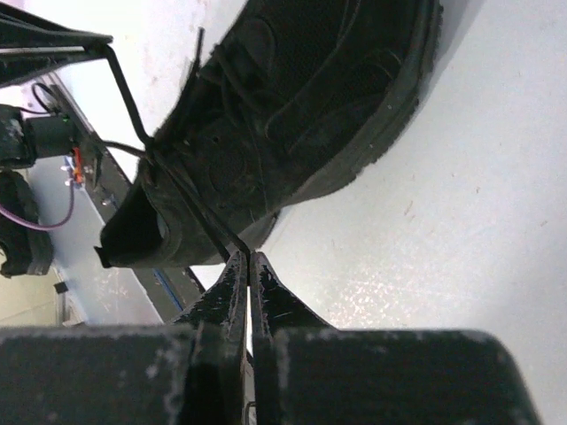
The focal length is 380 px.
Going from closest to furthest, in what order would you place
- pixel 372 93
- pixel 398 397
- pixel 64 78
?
pixel 398 397, pixel 372 93, pixel 64 78

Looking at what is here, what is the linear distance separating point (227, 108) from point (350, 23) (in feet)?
0.22

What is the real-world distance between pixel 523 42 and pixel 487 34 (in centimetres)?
1.5

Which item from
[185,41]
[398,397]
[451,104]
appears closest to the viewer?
[398,397]

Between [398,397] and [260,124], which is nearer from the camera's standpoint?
[398,397]

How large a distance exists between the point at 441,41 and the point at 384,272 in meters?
0.13

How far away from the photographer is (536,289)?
0.19m

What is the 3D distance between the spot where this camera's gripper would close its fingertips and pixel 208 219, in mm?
86

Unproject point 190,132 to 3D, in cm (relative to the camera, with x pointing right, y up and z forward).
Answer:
(-5.0, 4.3, 20.0)

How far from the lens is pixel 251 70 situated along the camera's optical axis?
0.18 metres

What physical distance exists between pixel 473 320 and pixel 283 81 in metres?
0.16

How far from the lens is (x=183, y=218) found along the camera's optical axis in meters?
0.23

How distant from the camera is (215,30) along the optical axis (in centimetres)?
30.3

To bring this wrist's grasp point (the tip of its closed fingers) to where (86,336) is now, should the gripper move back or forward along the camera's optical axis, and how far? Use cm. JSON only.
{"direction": "back", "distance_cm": 11.5}

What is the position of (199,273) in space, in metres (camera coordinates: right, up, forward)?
(-0.092, -0.067, 0.413)

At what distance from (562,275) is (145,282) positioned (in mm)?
461

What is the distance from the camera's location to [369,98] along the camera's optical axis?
0.17 metres

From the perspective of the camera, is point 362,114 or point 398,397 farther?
point 362,114

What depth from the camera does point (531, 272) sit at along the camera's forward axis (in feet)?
0.62

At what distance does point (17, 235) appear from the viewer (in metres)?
0.84

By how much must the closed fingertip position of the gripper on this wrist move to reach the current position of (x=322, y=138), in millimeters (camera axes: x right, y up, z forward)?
(32, 54, 39)

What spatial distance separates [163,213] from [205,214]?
0.03 m

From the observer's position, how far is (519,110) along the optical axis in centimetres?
17.7

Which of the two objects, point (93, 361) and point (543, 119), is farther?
point (543, 119)

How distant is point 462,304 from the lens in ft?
0.71

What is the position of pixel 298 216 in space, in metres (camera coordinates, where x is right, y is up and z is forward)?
(0.010, -0.003, 0.288)

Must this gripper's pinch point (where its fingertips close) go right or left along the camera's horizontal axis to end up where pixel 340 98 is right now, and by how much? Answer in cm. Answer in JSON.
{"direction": "right", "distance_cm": 3.9}
